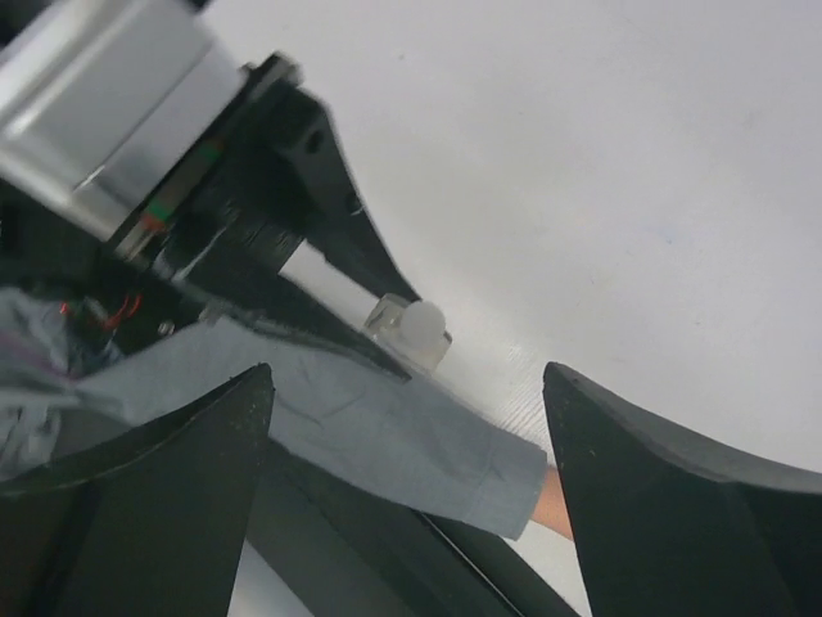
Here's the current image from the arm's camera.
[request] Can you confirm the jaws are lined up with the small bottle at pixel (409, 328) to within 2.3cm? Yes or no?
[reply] Yes.
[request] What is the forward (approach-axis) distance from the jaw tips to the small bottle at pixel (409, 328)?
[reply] 2.6cm.
